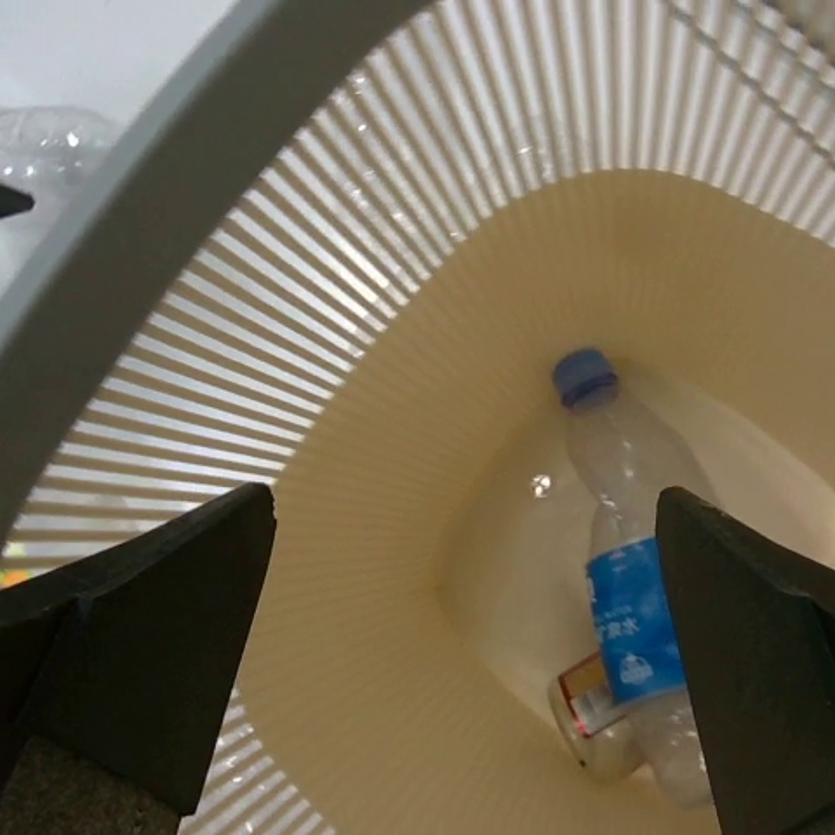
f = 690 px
Starting from the middle of the photo, should the arm slide left or right to touch the tiny red-labelled bottle at column 587, row 700? Answer: right
Treating the picture as a map oriented with south at the top, which is further south: the blue cap at column 583, row 376 or the tiny red-labelled bottle at column 587, row 700? Answer: the blue cap
